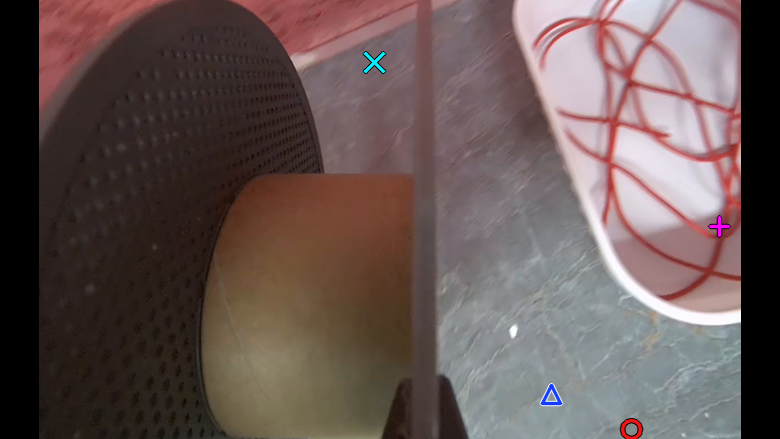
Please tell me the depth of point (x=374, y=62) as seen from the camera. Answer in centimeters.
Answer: 36 cm
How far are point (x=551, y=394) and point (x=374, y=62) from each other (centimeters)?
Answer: 30 cm
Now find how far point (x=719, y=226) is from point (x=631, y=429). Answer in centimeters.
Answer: 14 cm
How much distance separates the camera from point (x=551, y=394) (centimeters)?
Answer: 26 cm
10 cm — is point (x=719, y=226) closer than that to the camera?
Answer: No
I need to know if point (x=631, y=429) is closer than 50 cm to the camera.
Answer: Yes
